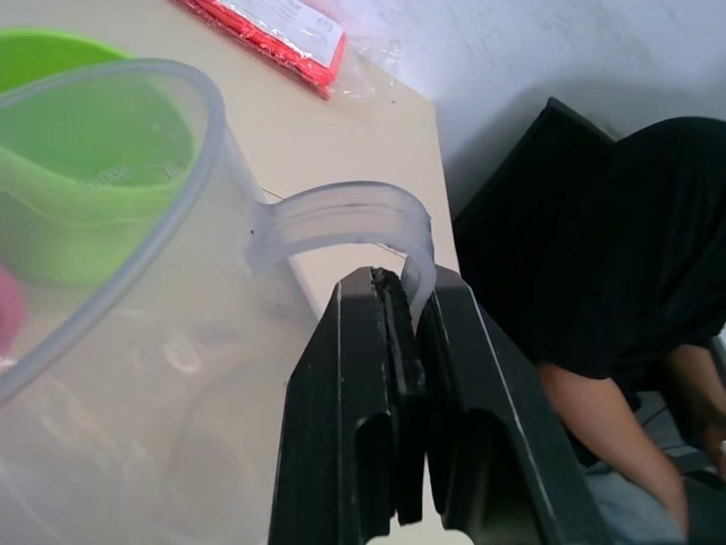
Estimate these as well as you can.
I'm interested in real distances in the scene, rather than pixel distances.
Give me the direct distance from the spot at <365, 17> to the spot at <394, 17>. My estimate is 41 mm.
Depth reading at the spot at <394, 17>? That's 632 mm.
What is the distance between the camera and the spot at <438, 94>? 726 mm.
